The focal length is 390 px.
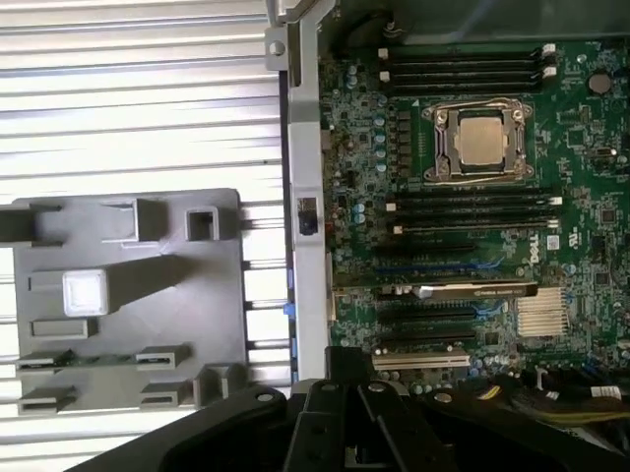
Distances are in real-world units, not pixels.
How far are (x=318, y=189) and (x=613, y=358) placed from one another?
348 mm

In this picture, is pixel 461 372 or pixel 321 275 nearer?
pixel 321 275

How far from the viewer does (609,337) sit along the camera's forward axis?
36.0cm

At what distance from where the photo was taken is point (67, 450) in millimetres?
381

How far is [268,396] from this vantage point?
102 mm

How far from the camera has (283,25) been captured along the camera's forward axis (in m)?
0.229

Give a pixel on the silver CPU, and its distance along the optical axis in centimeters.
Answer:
(479,138), 34.9 centimeters

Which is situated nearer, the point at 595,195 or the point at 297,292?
the point at 297,292

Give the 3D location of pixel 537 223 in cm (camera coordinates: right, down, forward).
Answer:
(20.5, -1.5, 35.3)

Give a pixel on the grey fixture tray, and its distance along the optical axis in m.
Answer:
(221, 296), 0.372 m

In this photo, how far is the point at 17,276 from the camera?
1.210 feet

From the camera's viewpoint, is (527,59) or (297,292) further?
(527,59)

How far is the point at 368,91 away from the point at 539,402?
290mm

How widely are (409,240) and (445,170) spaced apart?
7.1 centimetres

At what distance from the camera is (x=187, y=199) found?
1.213 feet

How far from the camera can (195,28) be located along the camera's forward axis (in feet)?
1.226

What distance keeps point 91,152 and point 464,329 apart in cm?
39.7

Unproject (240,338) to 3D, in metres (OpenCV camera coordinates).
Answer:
(-0.071, 0.095, 0.374)

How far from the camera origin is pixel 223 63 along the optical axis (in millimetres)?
374
